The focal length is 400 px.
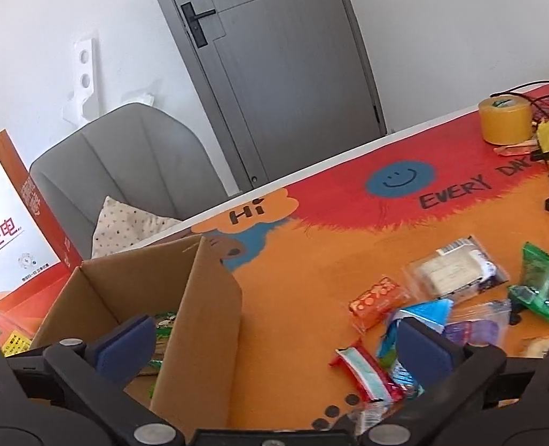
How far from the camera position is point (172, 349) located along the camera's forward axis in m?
0.241

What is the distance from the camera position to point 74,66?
5.324ft

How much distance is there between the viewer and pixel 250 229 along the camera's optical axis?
526mm

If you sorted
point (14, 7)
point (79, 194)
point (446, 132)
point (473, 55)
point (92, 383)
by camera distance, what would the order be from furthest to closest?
point (14, 7) → point (473, 55) → point (79, 194) → point (446, 132) → point (92, 383)

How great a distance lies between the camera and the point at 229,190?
2.094 m

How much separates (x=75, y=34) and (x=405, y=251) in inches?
72.45

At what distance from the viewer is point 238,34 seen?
5.708 ft

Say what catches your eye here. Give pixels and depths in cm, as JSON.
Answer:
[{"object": "orange packet", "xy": [376, 302], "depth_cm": 31.7}, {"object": "tape roll", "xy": [504, 118], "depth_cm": 45.6}, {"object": "white cake packet", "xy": [455, 271], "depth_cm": 30.3}, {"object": "grey chair", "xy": [124, 171], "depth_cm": 96.7}, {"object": "green packet", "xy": [538, 283], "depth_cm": 25.6}, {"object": "red-striped packet", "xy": [364, 373], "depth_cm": 26.7}]

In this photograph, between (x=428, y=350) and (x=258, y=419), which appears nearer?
(x=428, y=350)

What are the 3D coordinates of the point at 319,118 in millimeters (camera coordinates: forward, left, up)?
(2011, -233, 539)

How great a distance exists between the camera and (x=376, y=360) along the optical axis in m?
0.291

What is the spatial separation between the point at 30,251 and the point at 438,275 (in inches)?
18.47

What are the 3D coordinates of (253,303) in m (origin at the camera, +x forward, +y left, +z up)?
(0.402, 0.021, -0.082)

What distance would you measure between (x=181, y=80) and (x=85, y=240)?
1164mm

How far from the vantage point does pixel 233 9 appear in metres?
1.680

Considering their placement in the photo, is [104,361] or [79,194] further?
[79,194]

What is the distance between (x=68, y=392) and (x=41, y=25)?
2.041 meters

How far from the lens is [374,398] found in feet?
0.827
